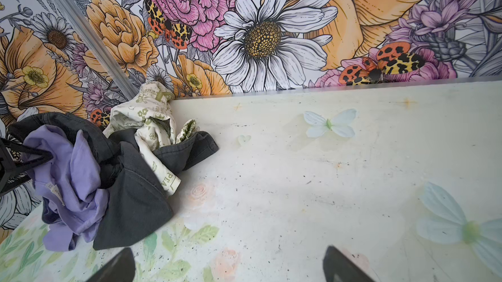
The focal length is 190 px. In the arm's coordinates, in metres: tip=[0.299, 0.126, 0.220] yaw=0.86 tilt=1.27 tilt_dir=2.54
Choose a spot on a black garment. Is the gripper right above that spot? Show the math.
Black garment: at (138, 211)
Going straight down, the gripper lands: below the picture
Gap right in the picture ≈ -0.242 m
Gap up in the picture ≈ 0.153 m
Picture right, in the arm's axes = (cos(yaw), sin(yaw)) = (cos(0.86), sin(0.86)) = (0.652, 0.758)
Picture up, in the arm's axes = (-sin(yaw), cos(yaw)) = (-0.758, 0.652)
Move = gap right × picture right + gap up × picture up = -0.242 × (0.652, 0.758) + 0.153 × (-0.758, 0.652) = (-0.274, -0.084) m
Target = tip + move = (0.299, 0.126) + (-0.274, -0.084) = (0.025, 0.042) m
Length of the move = √((-0.274)² + (-0.084)²) = 0.287 m
Lined up (within 0.02 m)? 0.287 ≥ 0.02, so no
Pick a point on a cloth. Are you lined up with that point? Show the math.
Cloth: at (66, 179)
Going straight down, the gripper lands: below the picture
Gap right in the picture ≈ -0.372 m
Gap up in the picture ≈ 0.202 m
Picture right, in the arm's axes = (cos(yaw), sin(yaw)) = (cos(0.86), sin(0.86)) = (0.652, 0.758)
Picture up, in the arm's axes = (-sin(yaw), cos(yaw)) = (-0.758, 0.652)
Move = gap right × picture right + gap up × picture up = -0.372 × (0.652, 0.758) + 0.202 × (-0.758, 0.652) = (-0.396, -0.150) m
Target = tip + move = (0.299, 0.126) + (-0.396, -0.150) = (-0.097, -0.024) m
Length of the move = √((-0.396)² + (-0.150)²) = 0.423 m
Lined up (within 0.02 m)? 0.423 ≥ 0.02, so no
